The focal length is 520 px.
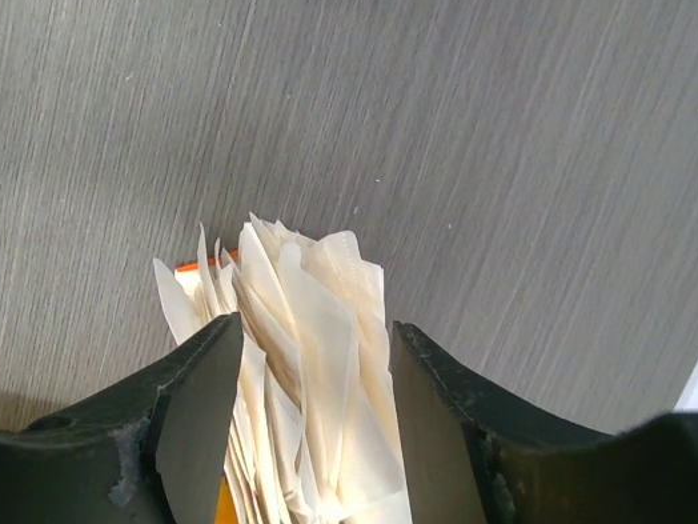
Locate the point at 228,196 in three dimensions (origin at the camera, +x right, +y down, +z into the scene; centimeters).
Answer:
(-6.7, -3.6, 28.6)

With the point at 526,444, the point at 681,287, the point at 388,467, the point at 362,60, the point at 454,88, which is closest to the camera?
the point at 526,444

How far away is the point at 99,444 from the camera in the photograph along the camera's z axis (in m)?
0.058

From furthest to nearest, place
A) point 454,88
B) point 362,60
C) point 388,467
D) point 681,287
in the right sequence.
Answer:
point 681,287, point 454,88, point 362,60, point 388,467

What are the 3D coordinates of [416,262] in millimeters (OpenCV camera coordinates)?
(42, 0, 334)

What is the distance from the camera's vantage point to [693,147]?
37.8 cm

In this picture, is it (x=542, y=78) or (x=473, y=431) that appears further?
(x=542, y=78)

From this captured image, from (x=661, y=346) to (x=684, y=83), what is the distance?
199 mm

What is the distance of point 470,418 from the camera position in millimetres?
80

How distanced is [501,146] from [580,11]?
92mm

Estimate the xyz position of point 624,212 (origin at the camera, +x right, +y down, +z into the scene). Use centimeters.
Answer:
(19.3, -3.5, 37.5)

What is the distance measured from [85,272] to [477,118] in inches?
9.55

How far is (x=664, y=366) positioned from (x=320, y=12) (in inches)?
14.92

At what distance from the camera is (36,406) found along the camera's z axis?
0.929ft

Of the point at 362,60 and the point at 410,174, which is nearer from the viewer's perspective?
the point at 362,60

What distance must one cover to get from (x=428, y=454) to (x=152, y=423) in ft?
0.168

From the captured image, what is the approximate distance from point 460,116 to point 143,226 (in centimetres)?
19.4

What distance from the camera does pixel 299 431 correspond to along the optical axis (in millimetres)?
189

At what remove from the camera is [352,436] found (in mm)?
192

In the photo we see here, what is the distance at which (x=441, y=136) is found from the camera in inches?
12.45

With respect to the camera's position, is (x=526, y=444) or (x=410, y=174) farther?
(x=410, y=174)

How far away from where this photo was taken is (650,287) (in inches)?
15.86

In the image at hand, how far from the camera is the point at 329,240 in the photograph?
211 mm
